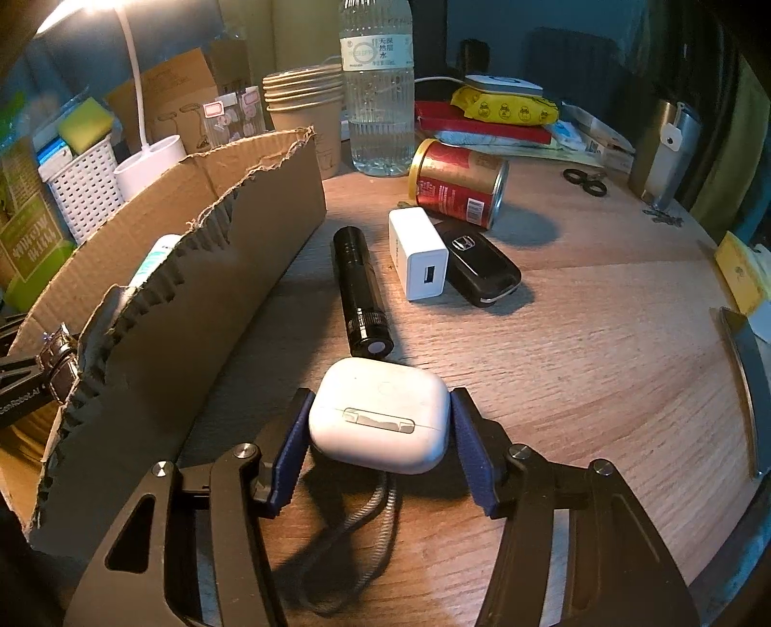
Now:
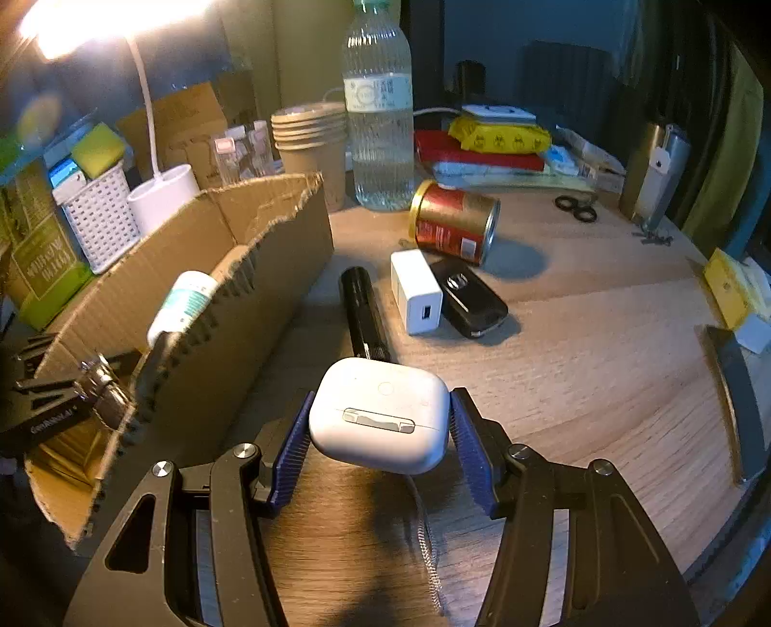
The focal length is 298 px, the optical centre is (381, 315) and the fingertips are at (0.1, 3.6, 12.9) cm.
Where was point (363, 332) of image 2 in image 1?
[357, 296]
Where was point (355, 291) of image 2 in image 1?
[348, 252]
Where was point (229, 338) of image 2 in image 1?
[200, 301]
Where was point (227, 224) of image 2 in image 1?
[214, 190]
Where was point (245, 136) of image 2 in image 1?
[236, 102]
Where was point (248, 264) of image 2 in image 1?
[222, 213]
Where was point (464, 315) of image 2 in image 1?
[472, 279]
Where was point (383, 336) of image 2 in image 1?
[379, 302]
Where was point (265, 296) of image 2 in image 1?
[244, 255]
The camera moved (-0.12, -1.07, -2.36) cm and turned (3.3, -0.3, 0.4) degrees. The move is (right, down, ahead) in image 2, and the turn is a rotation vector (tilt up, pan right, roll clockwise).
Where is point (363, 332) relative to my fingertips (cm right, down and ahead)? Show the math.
Match in image 1: (357, 296)
Lens distortion: small
Without the rotation = (357, 296) rotated by (-3.3, 0.3, -0.4) degrees = (359, 313)
Shift in y = 313 - 332 = -19 px
Pixels from centre = 313 - 315 = -2 px
Depth = (focal length × move down - pixels from centre × move ahead) / shift = (298 × (-1.07) - (-2) × (-2.36)) / (-19) = (-318.86 - 4.72) / (-19) = -323.58 / (-19) = 17.0 cm
Right of the camera = (x - centre x) × depth / focal length = (363 - 381) × 17.0 / 298 = -1.0 cm
Down from the camera = (y - centre y) × depth / focal length = (332 - 315) × 17.0 / 298 = 1.0 cm
Offset = (right, down, depth) - fingertips = (-1.0, 1.0, 17.0) - (0.1, 3.6, 12.9) = (-1.1, -2.6, 4.1) cm
Would closing now pinch that exact spot? no
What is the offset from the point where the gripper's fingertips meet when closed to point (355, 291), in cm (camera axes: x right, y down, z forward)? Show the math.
Match in image 1: (348, 252)
Lens distortion: small
Without the rotation = (348, 252) rotated by (-3.3, 0.3, -0.4) degrees = (350, 270)
Shift in y = 270 - 291 = -21 px
Pixels from centre = 270 - 315 = -45 px
Depth = (focal length × move down - pixels from centre × move ahead) / shift = (298 × (-1.07) - (-45) × (-2.36)) / (-21) = (-318.86 - 106.2) / (-21) = -425.06 / (-21) = 20.2 cm
Right of the camera = (x - centre x) × depth / focal length = (355 - 381) × 20.2 / 298 = -1.8 cm
Down from the camera = (y - centre y) × depth / focal length = (291 - 315) × 20.2 / 298 = -1.6 cm
Offset = (right, down, depth) - fingertips = (-1.8, -1.6, 20.2) - (0.1, 3.6, 12.9) = (-1.9, -5.2, 7.3) cm
Would closing now pinch that exact spot? no
